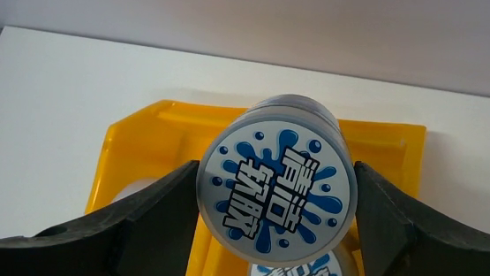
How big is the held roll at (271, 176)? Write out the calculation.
True size ≈ 6.4 cm
Edge pixels: (249, 110), (301, 264)
Size in the image = √((301 - 249)² + (264 - 110)²) = 163 px
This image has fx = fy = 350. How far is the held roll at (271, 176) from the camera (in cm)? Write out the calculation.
Depth = focal length × true size / size in the image = 350 × 6.4 / 163 = 13.7 cm
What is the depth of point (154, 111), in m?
0.305
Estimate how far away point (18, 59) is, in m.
0.498
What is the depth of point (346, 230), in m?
0.131
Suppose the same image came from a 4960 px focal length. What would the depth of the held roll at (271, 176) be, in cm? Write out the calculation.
Depth = focal length × true size / size in the image = 4960 × 6.4 / 163 = 194.7 cm
